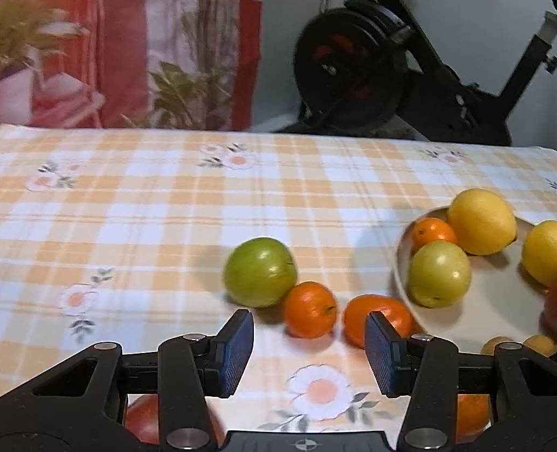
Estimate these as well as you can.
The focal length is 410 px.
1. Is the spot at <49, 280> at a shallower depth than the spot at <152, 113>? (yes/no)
yes
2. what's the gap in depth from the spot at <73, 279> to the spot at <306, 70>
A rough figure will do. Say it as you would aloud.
one hundred seventeen centimetres
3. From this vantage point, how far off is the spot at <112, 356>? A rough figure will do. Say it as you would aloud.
nine centimetres
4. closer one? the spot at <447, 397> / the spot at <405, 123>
the spot at <447, 397>
